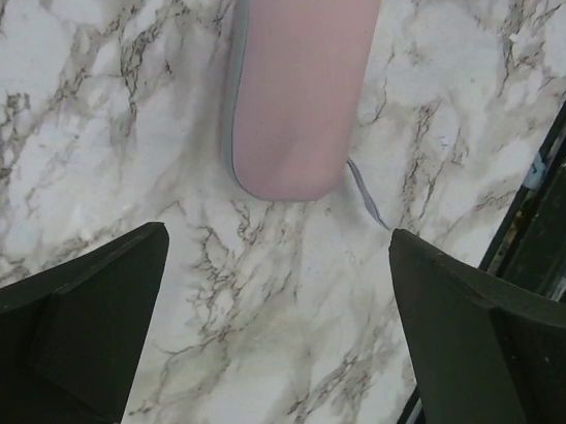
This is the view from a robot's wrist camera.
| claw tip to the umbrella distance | 11.5 cm. |
